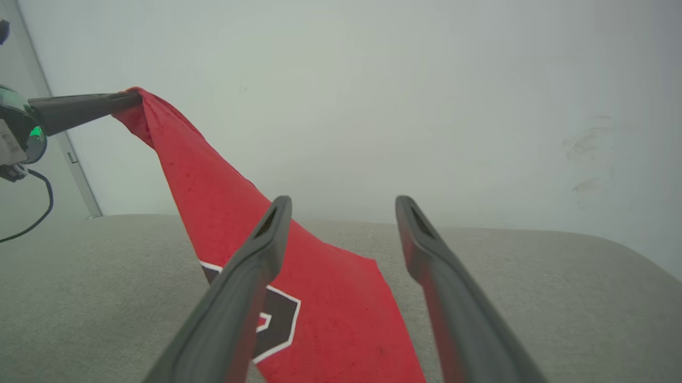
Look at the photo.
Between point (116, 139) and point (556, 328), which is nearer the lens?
point (556, 328)

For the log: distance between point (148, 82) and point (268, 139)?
351 millimetres

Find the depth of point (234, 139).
661 millimetres

